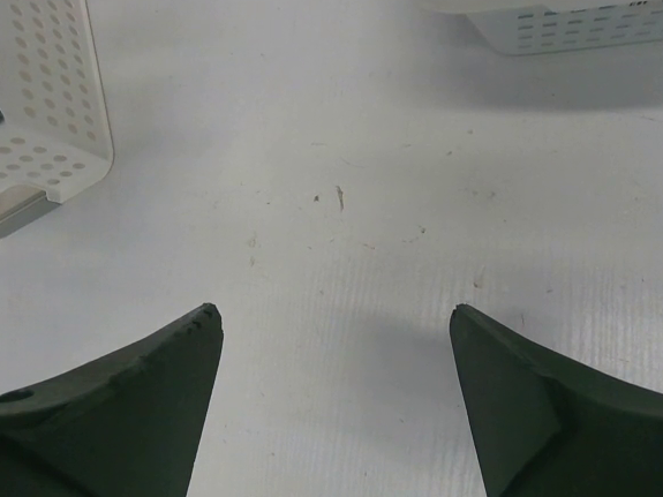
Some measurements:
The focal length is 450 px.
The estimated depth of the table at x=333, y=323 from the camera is 27.1 centimetres.
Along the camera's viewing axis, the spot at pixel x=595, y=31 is 21.6 centimetres out.
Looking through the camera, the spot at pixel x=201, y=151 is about 33.1 centimetres away.
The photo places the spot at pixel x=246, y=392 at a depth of 28.6 centimetres.
